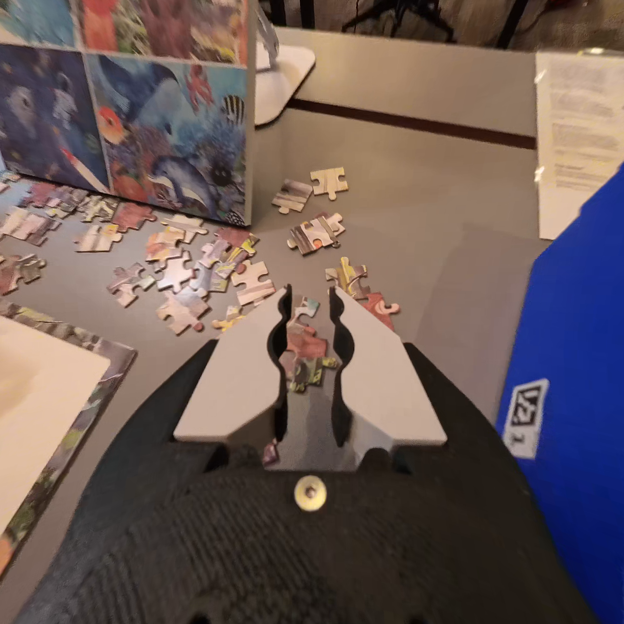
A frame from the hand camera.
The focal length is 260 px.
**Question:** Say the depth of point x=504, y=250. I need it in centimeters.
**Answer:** About 21.7 cm.

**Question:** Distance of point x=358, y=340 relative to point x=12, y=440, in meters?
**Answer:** Straight line: 0.257 m.

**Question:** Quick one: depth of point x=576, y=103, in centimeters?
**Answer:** Depth: 27.6 cm.

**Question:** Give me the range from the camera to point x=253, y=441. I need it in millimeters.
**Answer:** Somewhere near 68 mm.

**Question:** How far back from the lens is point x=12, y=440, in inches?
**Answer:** Close to 7.2 in.

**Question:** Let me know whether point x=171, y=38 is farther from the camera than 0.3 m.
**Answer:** No.

